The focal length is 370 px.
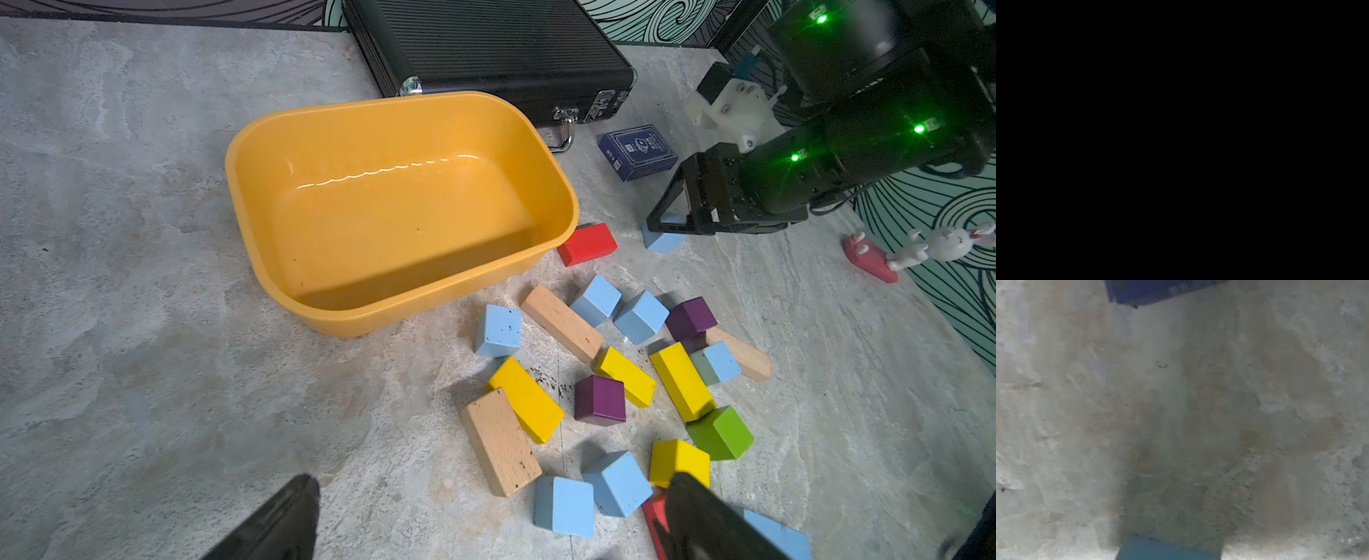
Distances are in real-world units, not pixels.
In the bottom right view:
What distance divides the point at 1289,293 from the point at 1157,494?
0.07 meters

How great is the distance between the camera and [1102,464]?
4.33 inches

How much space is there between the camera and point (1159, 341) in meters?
0.10

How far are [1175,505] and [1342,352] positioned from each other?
6.2cm

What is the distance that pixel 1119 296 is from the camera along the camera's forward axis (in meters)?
0.08

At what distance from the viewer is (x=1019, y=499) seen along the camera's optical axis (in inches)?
4.47

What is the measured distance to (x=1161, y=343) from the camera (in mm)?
102

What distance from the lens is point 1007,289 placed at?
0.336 feet

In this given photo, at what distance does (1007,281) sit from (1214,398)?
0.06 metres

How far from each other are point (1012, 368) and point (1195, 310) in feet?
0.18

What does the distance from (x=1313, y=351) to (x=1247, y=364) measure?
18 millimetres

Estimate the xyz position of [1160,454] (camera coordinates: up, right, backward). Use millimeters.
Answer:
(-9, -6, -108)

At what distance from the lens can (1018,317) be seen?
0.10m

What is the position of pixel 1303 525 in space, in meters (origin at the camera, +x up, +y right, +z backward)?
(-0.029, 0.036, -0.110)

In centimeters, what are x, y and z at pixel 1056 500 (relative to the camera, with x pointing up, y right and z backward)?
(-2.2, -3.7, -11.3)

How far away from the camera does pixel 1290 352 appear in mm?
101

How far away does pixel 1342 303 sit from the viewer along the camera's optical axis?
3.83 inches
